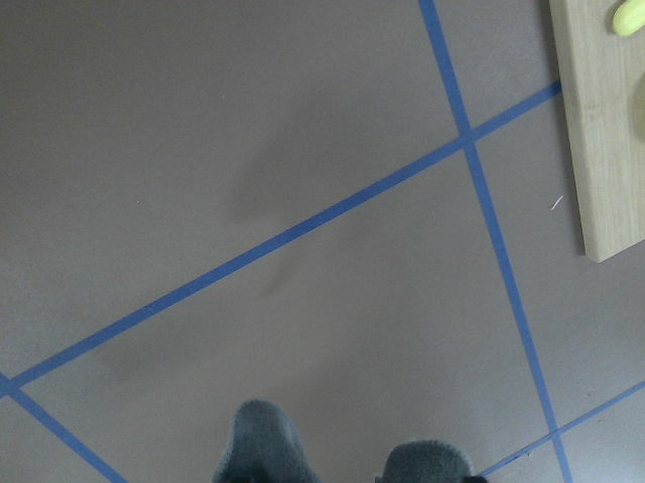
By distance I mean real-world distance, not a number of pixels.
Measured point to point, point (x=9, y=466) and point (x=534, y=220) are 0.489 meters apart.
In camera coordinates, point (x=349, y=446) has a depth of 0.474 meters.
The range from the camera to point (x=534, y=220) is 0.408 meters.
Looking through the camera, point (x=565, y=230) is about 0.422 meters away.
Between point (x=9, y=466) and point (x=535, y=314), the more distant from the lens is point (x=535, y=314).
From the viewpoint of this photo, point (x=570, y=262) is 0.439 meters away.
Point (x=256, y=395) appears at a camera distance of 0.417 meters.
